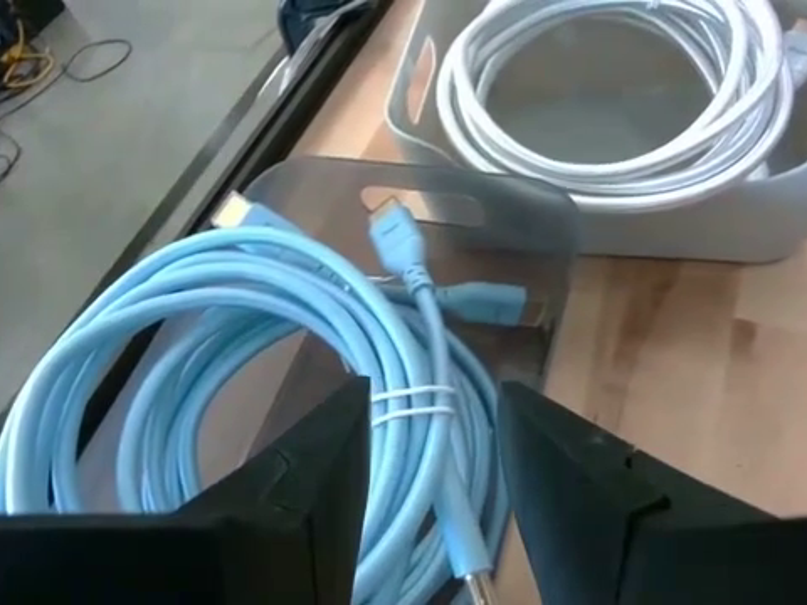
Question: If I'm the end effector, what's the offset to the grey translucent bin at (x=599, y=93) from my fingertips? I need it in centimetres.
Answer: right: 11.2, up: 6.6, forward: 23.7

